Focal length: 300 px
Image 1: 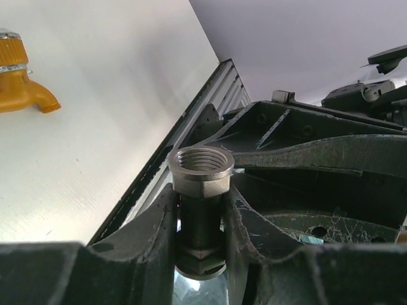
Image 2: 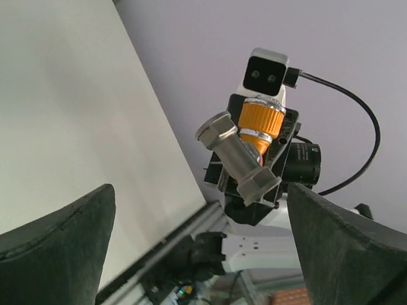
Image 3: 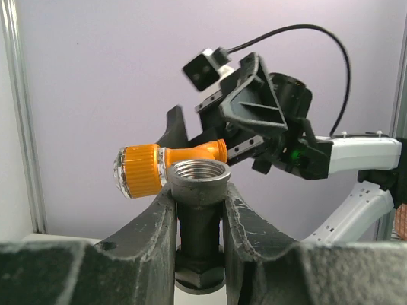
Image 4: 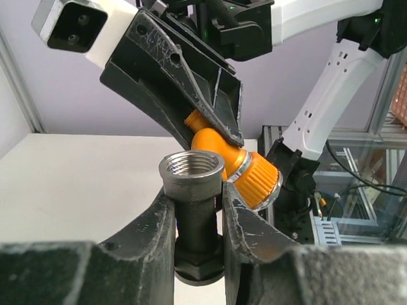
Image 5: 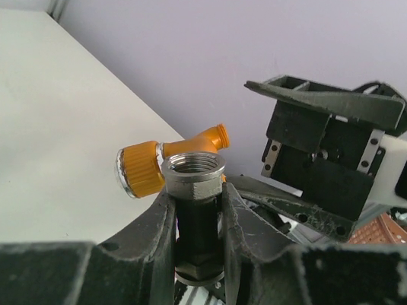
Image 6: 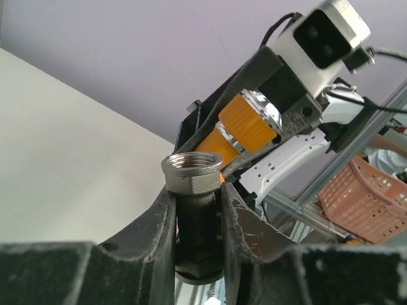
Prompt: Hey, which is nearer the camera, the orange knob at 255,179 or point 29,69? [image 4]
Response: The orange knob at 255,179.

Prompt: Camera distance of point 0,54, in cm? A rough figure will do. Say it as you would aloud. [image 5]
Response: Fifty-nine centimetres.

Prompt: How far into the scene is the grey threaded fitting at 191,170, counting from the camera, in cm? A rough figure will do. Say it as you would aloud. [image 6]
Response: Twelve centimetres.

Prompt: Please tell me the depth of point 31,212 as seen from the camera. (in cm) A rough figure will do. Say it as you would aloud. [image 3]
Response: Ninety-three centimetres.

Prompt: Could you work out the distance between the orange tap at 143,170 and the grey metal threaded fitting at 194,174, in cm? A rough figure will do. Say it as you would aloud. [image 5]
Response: Nine centimetres.

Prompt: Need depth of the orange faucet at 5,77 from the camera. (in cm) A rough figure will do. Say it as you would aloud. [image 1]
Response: Twenty-seven centimetres.

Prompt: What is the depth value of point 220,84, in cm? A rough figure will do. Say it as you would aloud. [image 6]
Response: Seventy-eight centimetres.

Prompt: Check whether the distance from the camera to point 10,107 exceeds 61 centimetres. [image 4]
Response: Yes.

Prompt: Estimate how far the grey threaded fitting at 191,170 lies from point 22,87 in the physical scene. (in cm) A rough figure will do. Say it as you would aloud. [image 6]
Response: Seventy-six centimetres.

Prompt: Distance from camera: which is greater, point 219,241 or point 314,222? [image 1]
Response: Point 314,222.

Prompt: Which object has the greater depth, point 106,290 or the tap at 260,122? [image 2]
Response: Point 106,290.

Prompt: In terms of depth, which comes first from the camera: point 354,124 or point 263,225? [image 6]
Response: Point 263,225.

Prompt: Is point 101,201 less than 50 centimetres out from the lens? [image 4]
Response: No.

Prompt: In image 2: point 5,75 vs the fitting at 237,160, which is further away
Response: Point 5,75.

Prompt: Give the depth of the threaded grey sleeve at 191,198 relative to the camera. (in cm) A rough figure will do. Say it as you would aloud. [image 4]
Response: Eleven centimetres.

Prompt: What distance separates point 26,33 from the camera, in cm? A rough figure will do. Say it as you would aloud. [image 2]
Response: Fifty-nine centimetres.

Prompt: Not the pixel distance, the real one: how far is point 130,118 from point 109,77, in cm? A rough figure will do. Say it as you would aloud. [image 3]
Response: Thirteen centimetres.

